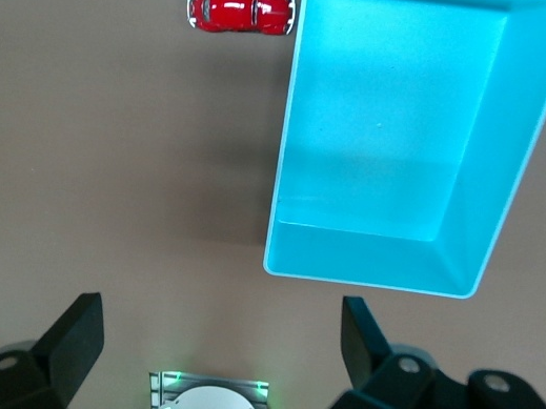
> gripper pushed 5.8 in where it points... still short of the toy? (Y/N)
Y
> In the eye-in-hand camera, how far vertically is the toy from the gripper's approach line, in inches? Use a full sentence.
In the gripper's frame, the toy's up/down displacement from the approach line is 7.2 in up.
